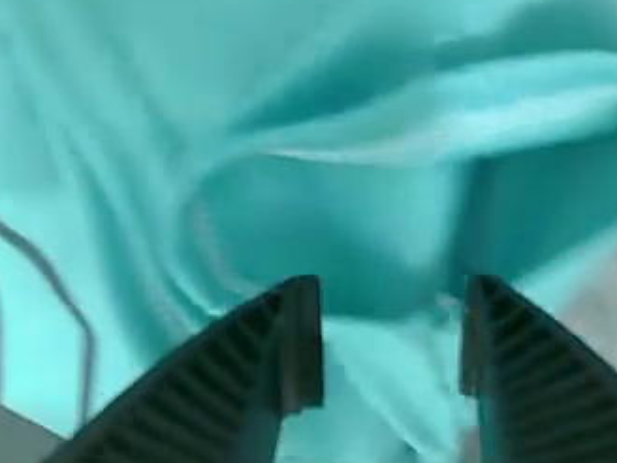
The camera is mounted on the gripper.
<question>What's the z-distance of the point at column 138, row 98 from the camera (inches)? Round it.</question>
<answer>7</answer>
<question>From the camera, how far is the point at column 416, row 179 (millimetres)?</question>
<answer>164</answer>
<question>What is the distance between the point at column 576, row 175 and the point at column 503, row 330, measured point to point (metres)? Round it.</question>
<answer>0.06</answer>
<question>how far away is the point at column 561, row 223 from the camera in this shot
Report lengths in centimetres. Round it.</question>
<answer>16</answer>
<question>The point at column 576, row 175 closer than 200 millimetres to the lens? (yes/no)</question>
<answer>yes</answer>
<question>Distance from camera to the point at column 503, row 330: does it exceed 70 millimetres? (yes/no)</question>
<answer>yes</answer>
